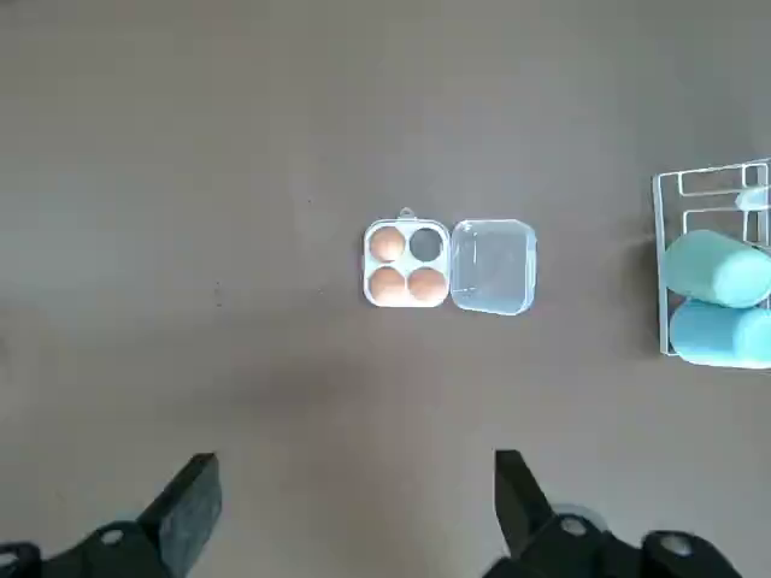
to line up with the gripper, the carton at [448, 266] should go in the frame to the left.
The vertical direction in the image that takes the gripper away from the carton at [448, 266] is down.
Seen from the camera, the offset of the carton at [448, 266] from the egg at [387, 243] is 0.073 metres to the right, 0.026 metres down and 0.010 metres forward.
